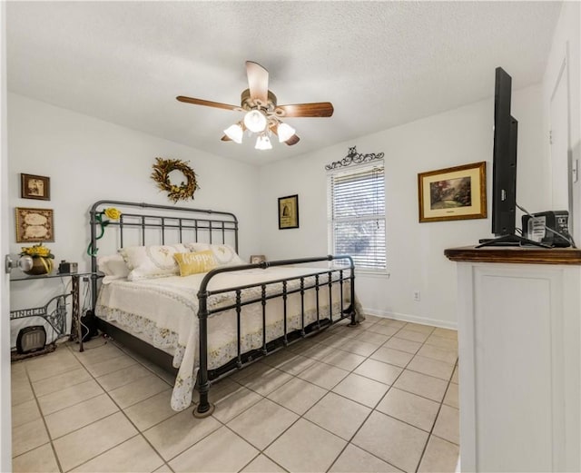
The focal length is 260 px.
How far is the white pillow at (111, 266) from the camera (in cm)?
275.6
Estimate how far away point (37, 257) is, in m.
2.268
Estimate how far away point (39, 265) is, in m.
2.238
